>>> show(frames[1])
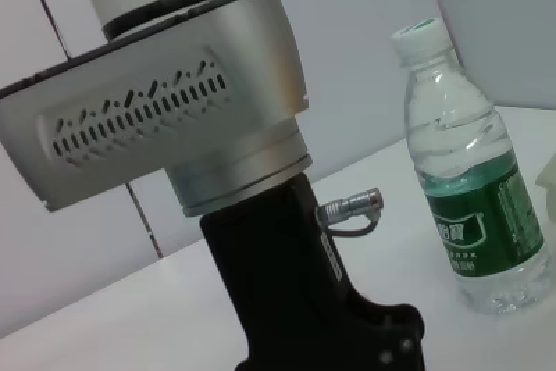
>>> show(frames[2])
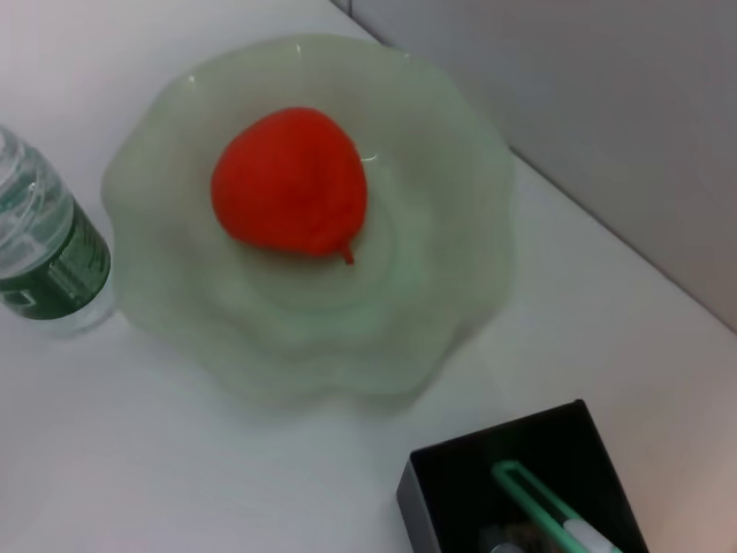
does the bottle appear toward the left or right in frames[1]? right
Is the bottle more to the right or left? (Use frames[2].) left
